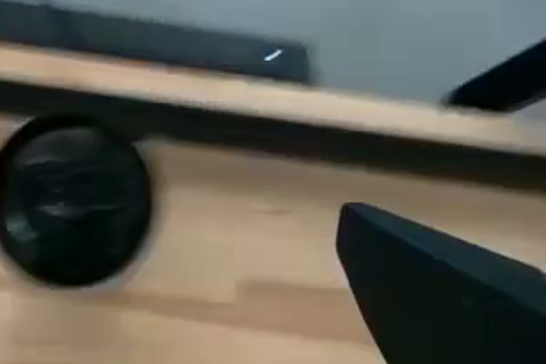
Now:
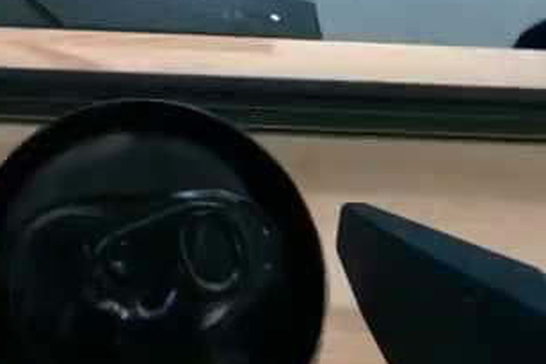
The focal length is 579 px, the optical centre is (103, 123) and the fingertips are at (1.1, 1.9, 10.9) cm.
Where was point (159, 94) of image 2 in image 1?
[157, 113]
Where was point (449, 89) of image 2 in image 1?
[384, 133]
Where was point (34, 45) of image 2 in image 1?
[55, 65]
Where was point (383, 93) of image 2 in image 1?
[327, 130]
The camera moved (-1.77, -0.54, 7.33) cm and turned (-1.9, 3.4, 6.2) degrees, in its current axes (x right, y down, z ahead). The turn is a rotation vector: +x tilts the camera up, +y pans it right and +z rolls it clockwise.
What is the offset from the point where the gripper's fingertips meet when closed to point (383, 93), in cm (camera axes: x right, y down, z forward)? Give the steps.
In image 1: (327, 130)
Lens distortion: small
Corrected for the turn = (327, 130) rotated by (1.9, -3.4, -6.2) degrees = (287, 89)
Disparity in x = 287 − 383 = -96 px
Pixels from centre = 287 − 103 = 184 px
Depth = (focal length × move right − pixels from centre × move ahead) / disparity = (579 × (-1.77) − 184 × 7.33) / (-96) = (-1024.83 − 1348.72) / (-96) = -2373.55 / (-96) = 24.7 cm
Right of the camera = (x − centre x) × depth / focal length = (383 − 103) × 24.7 / 579 = 11.9 cm
Down from the camera = (y − centre y) × depth / focal length = (93 − 123) × 24.7 / 579 = -1.3 cm
From the fingertips = (right, down, depth) − fingertips = (11.9, -1.3, 24.7) − (1.1, 1.9, 10.9) = (10.8, -3.2, 13.8) cm
Is that point where the fingertips would close? no
